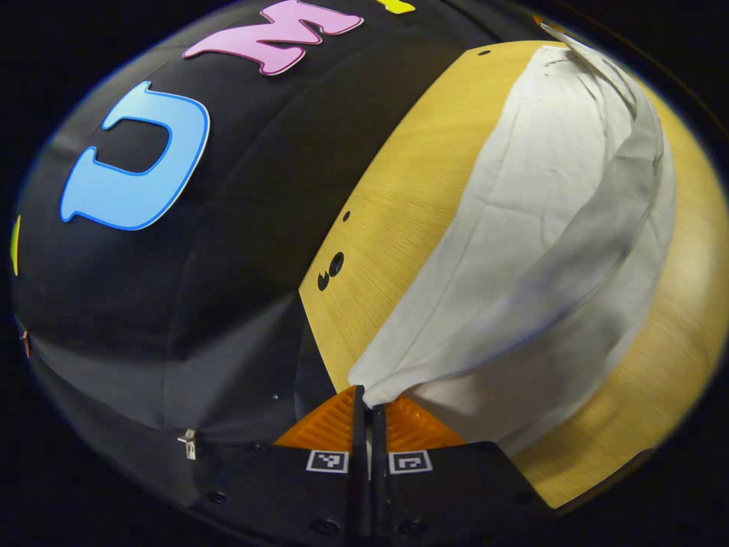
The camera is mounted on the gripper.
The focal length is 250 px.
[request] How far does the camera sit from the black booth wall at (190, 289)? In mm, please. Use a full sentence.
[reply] The z-distance from the camera to the black booth wall at (190, 289) is 422 mm.
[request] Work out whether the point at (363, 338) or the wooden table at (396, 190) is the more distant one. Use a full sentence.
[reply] Of the point at (363, 338) and the wooden table at (396, 190), the one farther from the camera is the wooden table at (396, 190).
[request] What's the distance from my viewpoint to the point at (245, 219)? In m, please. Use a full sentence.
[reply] Seen from the camera, the point at (245, 219) lies at a depth of 0.449 m.
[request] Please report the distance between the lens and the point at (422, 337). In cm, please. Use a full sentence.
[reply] The point at (422, 337) appears at a camera distance of 24.1 cm.
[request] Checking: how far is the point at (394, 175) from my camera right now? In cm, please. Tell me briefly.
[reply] The depth of the point at (394, 175) is 46.0 cm.
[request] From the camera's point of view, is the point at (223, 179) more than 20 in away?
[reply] nope
